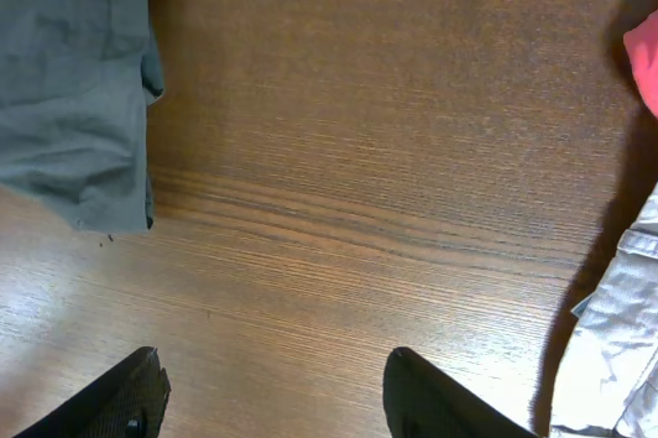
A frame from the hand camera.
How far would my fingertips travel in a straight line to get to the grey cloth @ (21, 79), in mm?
About 284 mm from the grey cloth @ (21, 79).
